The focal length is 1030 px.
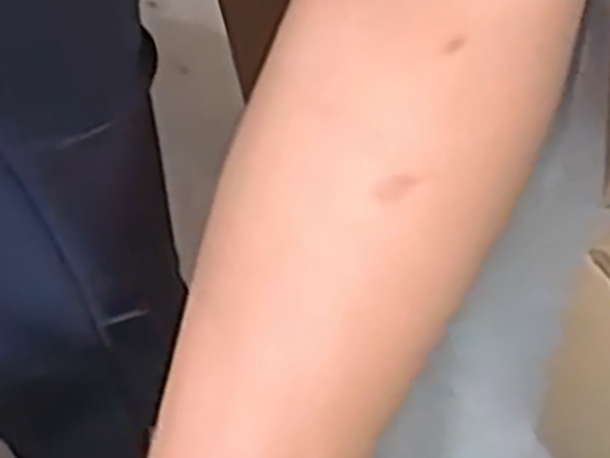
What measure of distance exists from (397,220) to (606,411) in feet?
0.742

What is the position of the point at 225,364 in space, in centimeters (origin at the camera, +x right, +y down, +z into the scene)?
(-1.9, 3.4, 26.5)

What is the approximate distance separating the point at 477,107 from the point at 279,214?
0.183 ft

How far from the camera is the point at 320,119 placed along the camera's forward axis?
252mm

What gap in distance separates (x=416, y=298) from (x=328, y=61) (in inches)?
2.46

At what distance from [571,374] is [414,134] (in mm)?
244

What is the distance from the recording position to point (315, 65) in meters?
0.254

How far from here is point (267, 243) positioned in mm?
262

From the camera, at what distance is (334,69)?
249 millimetres

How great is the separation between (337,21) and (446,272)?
6.7cm

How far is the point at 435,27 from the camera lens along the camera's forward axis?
23.9 cm

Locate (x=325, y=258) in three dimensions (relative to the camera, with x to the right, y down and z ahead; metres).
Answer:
(0.006, 0.007, 0.251)

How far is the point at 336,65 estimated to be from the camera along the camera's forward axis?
24.8cm

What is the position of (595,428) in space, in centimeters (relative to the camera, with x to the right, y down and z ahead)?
(12.9, 8.9, 44.7)

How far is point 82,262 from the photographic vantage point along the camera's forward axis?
0.934ft

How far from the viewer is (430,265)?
0.256 m

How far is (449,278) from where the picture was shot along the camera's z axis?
0.852 ft
